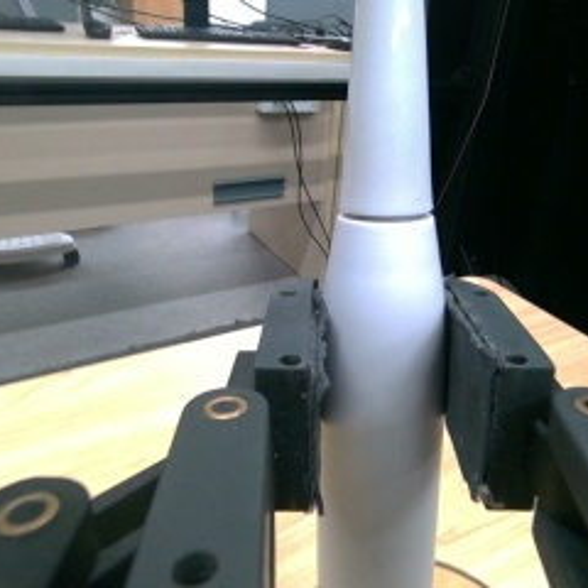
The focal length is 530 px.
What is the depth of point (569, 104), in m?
1.178
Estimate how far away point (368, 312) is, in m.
0.092
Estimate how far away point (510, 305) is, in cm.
54.4
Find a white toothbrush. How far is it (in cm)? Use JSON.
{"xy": [385, 368], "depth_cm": 9.3}
